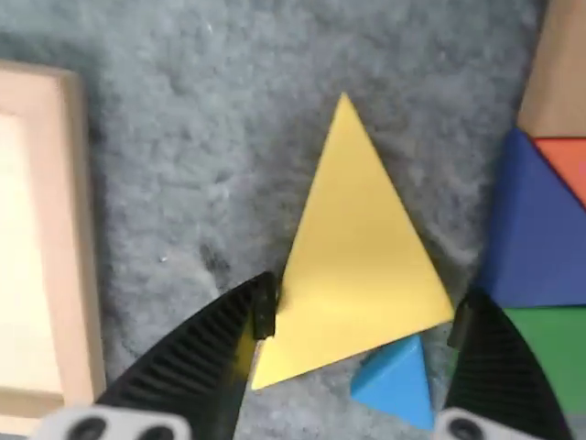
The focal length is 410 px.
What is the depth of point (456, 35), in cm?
9.1
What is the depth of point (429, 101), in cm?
9.8
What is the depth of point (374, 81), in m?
0.096
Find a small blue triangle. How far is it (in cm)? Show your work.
Position in the image: (396, 379)
Edges: (351, 392), (428, 381)
Apparent size = √((428 - 351)² + (392 - 381)²) = 78 px
Physical size ≈ 2.5 cm
Depth = focal length · physical size / apparent size = 410 · 2.5 / 78 = 13.1 cm
